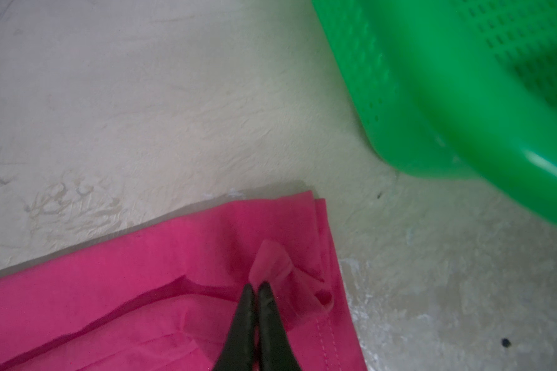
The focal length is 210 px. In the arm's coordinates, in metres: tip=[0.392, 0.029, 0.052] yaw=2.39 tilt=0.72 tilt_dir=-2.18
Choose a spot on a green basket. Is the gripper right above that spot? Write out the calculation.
Green basket: at (449, 66)
Where the gripper would land: (260, 285)
Gap right in the picture ≈ 0.047 m
Gap up in the picture ≈ 0.056 m
Picture right, in the arm's axes = (cos(yaw), sin(yaw)) = (cos(2.39), sin(2.39)) = (-0.731, 0.683)
Picture up, in the arm's axes = (-sin(yaw), cos(yaw)) = (-0.683, -0.731)
Move = gap right * picture right + gap up * picture up = 0.047 * (-0.731, 0.683) + 0.056 * (-0.683, -0.731) = (-0.073, -0.009) m
Goal = tip + move = (0.392, 0.029) + (-0.073, -0.009) = (0.319, 0.020) m
Length of the move = sqrt((-0.073)^2 + (-0.009)^2) = 0.074 m
Lined up (within 0.02 m)? 0.074 >= 0.02, so no
